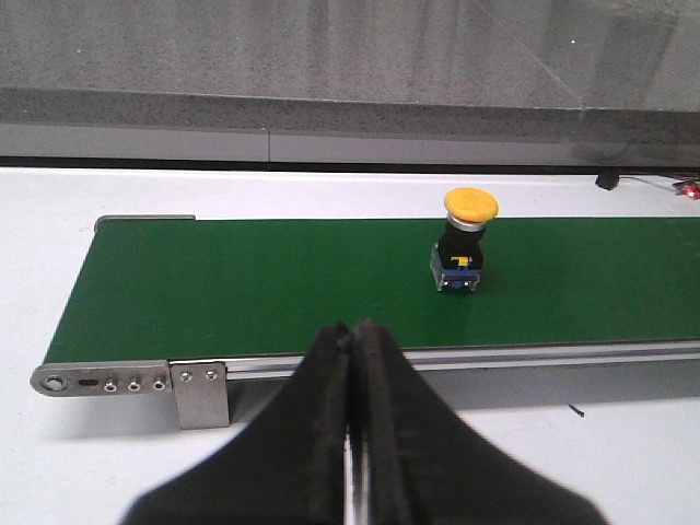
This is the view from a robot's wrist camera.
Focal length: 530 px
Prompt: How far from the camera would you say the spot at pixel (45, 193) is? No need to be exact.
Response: about 58 cm

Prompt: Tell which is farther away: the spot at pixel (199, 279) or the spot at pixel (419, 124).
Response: the spot at pixel (419, 124)

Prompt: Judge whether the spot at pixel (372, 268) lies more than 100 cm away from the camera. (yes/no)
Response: no

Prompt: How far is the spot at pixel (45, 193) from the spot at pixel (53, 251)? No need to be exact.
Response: about 11 cm

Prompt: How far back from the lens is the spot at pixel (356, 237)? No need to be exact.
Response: about 45 cm

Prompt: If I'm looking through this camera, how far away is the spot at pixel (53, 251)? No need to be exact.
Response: about 51 cm

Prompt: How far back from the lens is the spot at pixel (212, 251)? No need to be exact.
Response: about 43 cm

